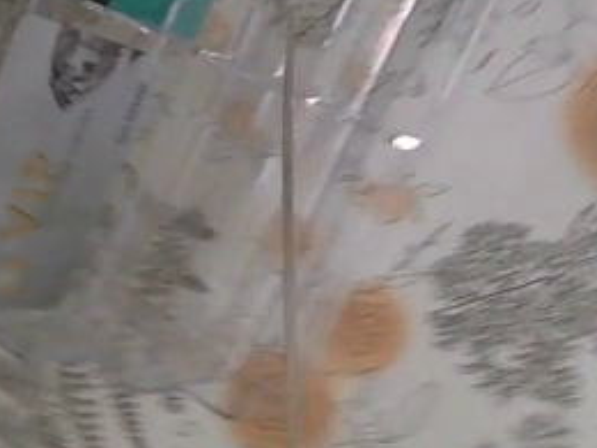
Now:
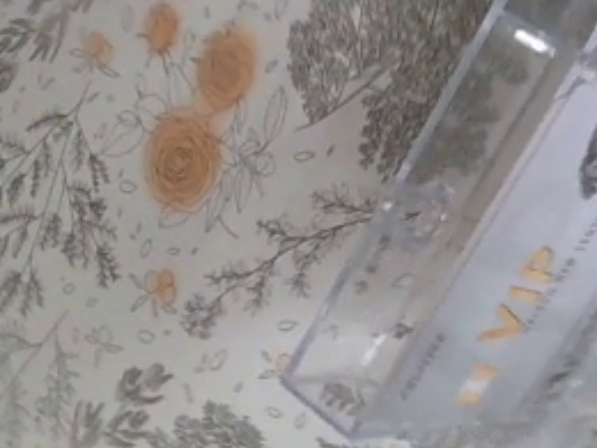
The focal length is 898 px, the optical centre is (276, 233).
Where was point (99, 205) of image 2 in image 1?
out of view
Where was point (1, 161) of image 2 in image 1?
out of view
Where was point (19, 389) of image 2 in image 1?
out of view
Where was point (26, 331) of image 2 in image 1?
out of view
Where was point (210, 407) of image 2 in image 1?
out of view
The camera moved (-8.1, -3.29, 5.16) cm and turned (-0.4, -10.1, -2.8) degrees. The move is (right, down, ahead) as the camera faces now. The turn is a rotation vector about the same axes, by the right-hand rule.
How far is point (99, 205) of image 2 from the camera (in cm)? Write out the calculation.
In image 1: out of view, so can't triangulate
Depth by eye: about 39.0 cm
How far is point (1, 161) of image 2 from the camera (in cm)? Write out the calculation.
In image 1: out of view, so can't triangulate
Depth by eye: about 42.7 cm
